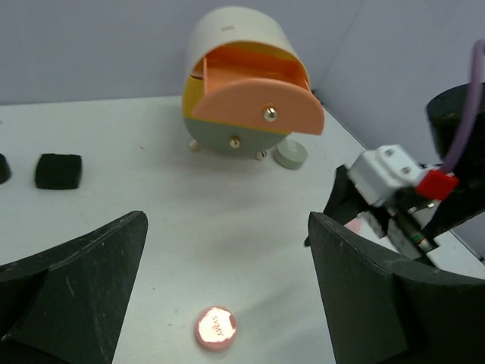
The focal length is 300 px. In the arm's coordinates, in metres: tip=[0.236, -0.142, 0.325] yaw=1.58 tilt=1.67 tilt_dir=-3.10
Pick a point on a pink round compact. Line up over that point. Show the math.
Pink round compact: at (216, 322)
Going straight down, the gripper lands: below the image
Offset right in the image ≈ 0.062 m
Offset up in the image ≈ 0.061 m
Image right, in the arm's axes = (cos(yaw), sin(yaw)) = (cos(1.58), sin(1.58)) = (-0.009, 1.000)
Image up, in the arm's axes = (-sin(yaw), cos(yaw)) = (-1.000, -0.009)
Move = offset right × image right + offset up × image up = 0.062 × (-0.009, 1.000) + 0.061 × (-1.000, -0.009) = (-0.062, 0.061) m
New position = tip + move = (0.236, -0.142) + (-0.062, 0.061) = (0.174, -0.081) m
Distance to move = √((-0.062)² + 0.061²) = 0.087 m
Lined up already (within 0.02 m)? 0.087 ≥ 0.02, so no
